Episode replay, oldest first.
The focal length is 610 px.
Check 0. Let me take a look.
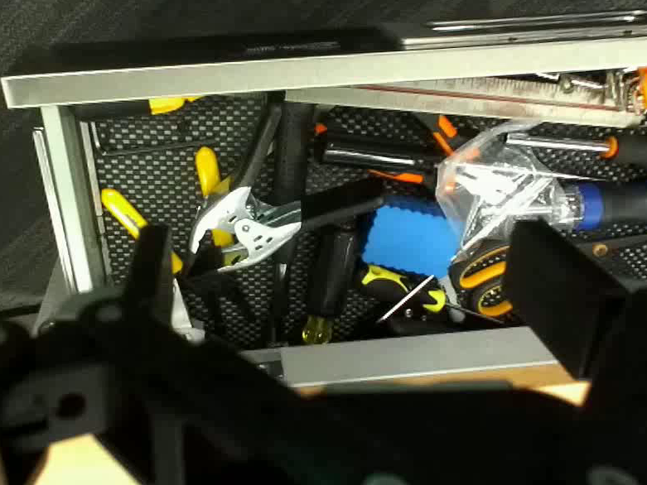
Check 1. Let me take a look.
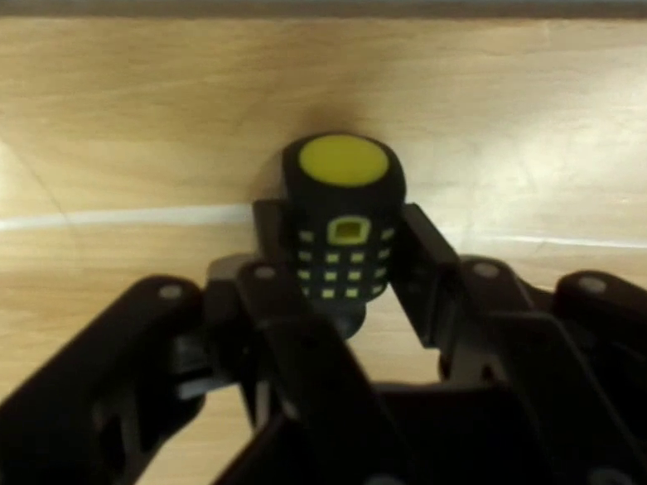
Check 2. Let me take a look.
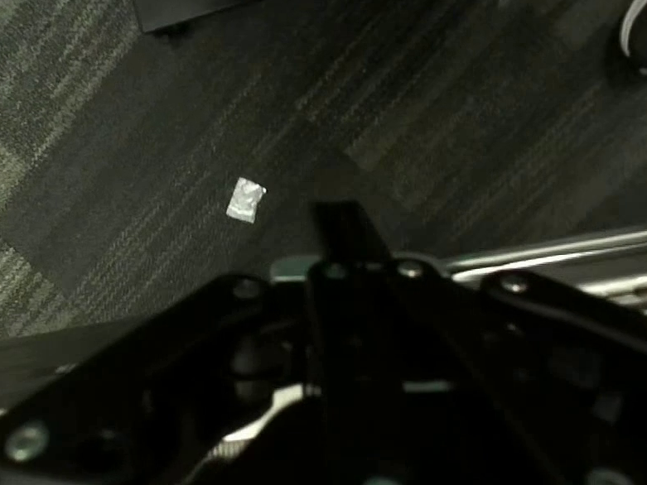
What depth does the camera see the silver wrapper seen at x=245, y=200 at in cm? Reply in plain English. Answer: Around 100.7 cm.
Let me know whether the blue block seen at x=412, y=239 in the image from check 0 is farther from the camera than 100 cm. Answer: No
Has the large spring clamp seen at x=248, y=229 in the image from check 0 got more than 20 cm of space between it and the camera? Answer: Yes
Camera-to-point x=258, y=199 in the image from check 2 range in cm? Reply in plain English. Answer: Around 100.5 cm.
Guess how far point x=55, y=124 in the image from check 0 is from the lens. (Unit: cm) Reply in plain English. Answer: I'd estimate 33.9 cm.
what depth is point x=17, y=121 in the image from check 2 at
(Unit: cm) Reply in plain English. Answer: Its depth is about 101.0 cm.
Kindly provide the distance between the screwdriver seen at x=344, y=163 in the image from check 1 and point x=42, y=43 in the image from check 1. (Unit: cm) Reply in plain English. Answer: It's about 8.3 cm.
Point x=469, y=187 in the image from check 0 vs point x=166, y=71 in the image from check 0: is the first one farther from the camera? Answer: Yes
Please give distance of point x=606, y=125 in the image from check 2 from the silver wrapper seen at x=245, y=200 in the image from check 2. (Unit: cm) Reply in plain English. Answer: Approximately 56.2 cm.
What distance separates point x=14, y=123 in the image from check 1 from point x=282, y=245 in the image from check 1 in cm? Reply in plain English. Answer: Straight line: 8.2 cm.
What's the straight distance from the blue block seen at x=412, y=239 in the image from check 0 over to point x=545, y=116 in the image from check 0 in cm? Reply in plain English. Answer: Around 12.3 cm, point to point.
